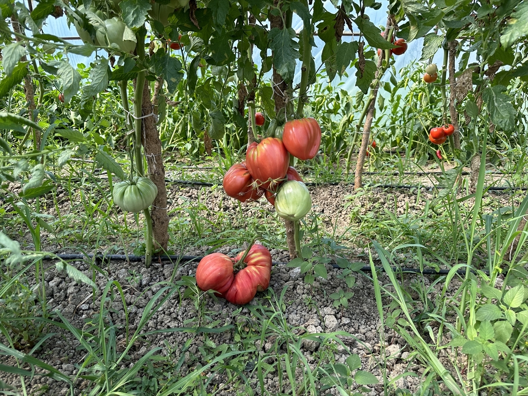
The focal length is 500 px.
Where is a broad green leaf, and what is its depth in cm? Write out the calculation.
Pixel: (284, 52)
Edges: (280, 29), (288, 81)
Size in pixels = √((288 − 280)² + (81 − 29)²) = 53 px
Real size ≈ 8.0 cm
Depth = focal length × real size ÷ size in pixels = 500 × 8.0 ÷ 53 = 75.5 cm
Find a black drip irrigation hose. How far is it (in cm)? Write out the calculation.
Pixel: (197, 259)
Edges: (45, 256), (489, 272)
Size in pixels = √((489 − 45)² + (272 − 256)²) = 444 px
Real size ≈ 91.8 cm
Depth = focal length × real size ÷ size in pixels = 500 × 91.8 ÷ 444 = 103.4 cm
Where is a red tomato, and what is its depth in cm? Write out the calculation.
Pixel: (251, 275)
Edges: (235, 303), (265, 248)
Size in pixels = √((265 − 235)² + (303 − 248)²) = 63 px
Real size ≈ 11.5 cm
Depth = focal length × real size ÷ size in pixels = 500 × 11.5 ÷ 63 = 91.3 cm
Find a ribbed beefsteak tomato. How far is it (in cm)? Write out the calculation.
Pixel: (238, 282)
Edges: (196, 280), (271, 269)
Size in pixels = √((271 − 196)² + (280 − 269)²) = 76 px
Real size ≈ 13.5 cm
Depth = focal length × real size ÷ size in pixels = 500 × 13.5 ÷ 76 = 88.8 cm
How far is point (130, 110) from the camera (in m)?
0.927
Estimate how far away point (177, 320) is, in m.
0.900
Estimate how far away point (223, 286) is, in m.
0.906
